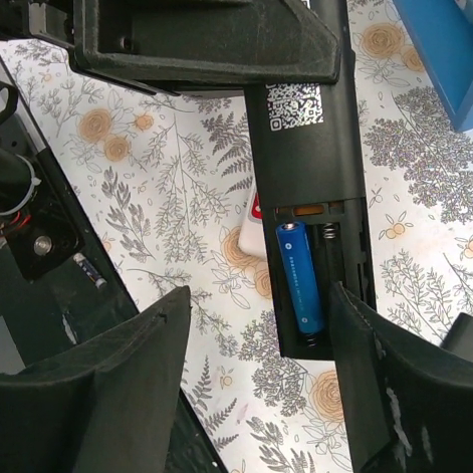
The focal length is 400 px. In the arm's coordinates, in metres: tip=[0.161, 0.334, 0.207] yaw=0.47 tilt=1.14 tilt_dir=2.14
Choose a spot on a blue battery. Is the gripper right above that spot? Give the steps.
Blue battery: pixel (290, 233)
Where the gripper would land: (263, 298)
Gap right in the image ~ 0.014 m
Gap up in the image ~ 0.020 m
Image right, in the arm's axes = (cos(yaw), sin(yaw)) = (cos(0.47), sin(0.47)) = (0.892, 0.453)
Image up, in the arm's axes = (-sin(yaw), cos(yaw)) = (-0.453, 0.892)
Move = gap right * image right + gap up * image up = 0.014 * (0.892, 0.453) + 0.020 * (-0.453, 0.892) = (0.003, 0.024) m
Target = tip + move = (0.161, 0.334) + (0.003, 0.024) = (0.164, 0.358) m
Distance to move = sqrt(0.003**2 + 0.024**2) = 0.024 m
Lined up (within 0.02 m)? 0.024 >= 0.02, so no
